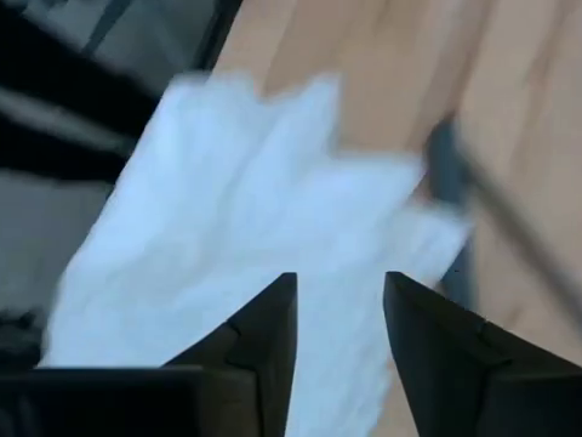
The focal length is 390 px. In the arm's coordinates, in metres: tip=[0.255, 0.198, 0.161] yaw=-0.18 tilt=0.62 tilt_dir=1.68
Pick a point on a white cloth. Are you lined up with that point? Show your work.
White cloth: pixel (239, 206)
Where the gripper would land if lowered straight down: (354, 297)
Gap right in the image ~ -0.049 m
Gap up in the image ~ 0.039 m
Image right, in the arm's axes = (cos(yaw), sin(yaw)) = (cos(-0.18), sin(-0.18)) = (0.984, -0.179)
Image up, in the arm's axes = (-sin(yaw), cos(yaw)) = (0.179, 0.984)
Move = gap right * image right + gap up * image up = -0.049 * (0.984, -0.179) + 0.039 * (0.179, 0.984) = (-0.041, 0.047) m
Goal = tip + move = (0.255, 0.198) + (-0.041, 0.047) = (0.214, 0.245) m
Distance to move = sqrt((-0.041)**2 + 0.047**2) = 0.062 m
Lined up (within 0.02 m)? 0.062 >= 0.02, so no
